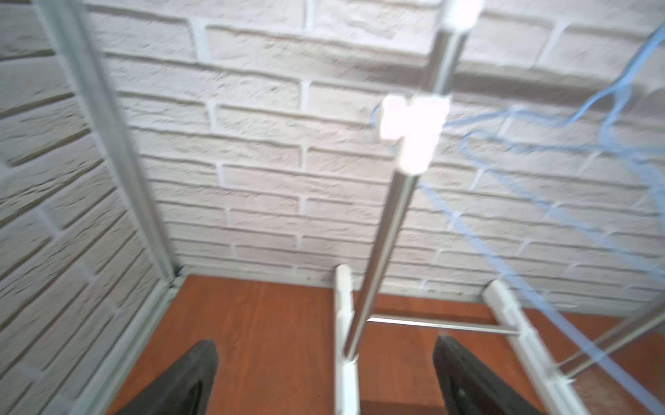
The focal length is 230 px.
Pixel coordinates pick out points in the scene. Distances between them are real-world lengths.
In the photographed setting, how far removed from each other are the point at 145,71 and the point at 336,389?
1.762 ft

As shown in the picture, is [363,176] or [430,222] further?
[430,222]

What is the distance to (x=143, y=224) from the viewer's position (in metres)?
0.453

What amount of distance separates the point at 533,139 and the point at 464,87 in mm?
148

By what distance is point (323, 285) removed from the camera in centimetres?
54.1

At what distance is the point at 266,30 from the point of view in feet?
1.010

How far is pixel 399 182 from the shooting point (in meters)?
0.199

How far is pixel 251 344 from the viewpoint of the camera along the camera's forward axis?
16.79 inches

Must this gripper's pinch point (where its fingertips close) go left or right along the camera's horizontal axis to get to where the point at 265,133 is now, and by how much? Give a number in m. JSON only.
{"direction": "left", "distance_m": 0.104}

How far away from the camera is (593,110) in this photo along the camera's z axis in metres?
0.341

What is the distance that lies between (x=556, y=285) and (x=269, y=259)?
2.253 ft

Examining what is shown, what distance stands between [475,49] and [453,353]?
370 mm

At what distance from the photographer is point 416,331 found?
474 mm

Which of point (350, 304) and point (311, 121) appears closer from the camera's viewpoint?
point (311, 121)

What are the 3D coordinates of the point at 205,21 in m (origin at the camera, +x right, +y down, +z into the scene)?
(-0.162, -0.240, 0.309)

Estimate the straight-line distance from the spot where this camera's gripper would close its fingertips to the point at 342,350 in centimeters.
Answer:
32.3

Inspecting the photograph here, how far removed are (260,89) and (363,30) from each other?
0.163 m

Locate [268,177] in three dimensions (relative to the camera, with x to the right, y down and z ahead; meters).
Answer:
(-0.112, -0.064, 0.442)

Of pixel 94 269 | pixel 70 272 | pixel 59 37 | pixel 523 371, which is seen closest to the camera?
pixel 59 37

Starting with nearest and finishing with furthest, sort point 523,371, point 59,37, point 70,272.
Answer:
point 59,37 < point 70,272 < point 523,371

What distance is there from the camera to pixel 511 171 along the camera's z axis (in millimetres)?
403

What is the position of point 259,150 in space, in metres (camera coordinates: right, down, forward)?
(-0.120, -0.105, 0.413)

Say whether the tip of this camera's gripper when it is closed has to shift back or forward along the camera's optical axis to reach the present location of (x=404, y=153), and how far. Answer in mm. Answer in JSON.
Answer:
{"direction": "forward", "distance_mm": 88}

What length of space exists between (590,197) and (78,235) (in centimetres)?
83.9

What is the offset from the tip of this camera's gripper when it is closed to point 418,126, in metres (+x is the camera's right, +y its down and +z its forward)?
(0.065, -0.109, 0.072)

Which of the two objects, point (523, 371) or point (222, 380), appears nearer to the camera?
point (222, 380)

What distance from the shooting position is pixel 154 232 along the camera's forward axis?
0.477 meters
